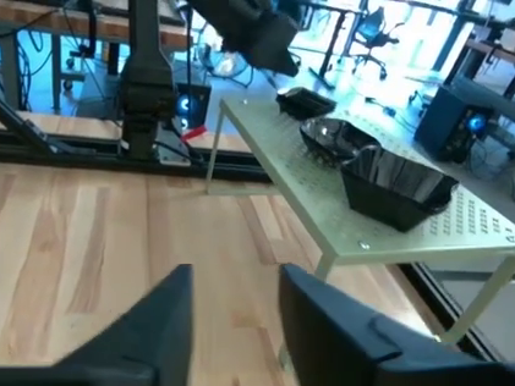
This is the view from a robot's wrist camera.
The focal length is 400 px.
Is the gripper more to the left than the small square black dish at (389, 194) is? Yep
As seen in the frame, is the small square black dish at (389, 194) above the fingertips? Yep
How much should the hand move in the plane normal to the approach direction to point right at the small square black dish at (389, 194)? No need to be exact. 14 centimetres to the right and 4 centimetres down
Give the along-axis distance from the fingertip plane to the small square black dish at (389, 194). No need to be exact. 21 centimetres
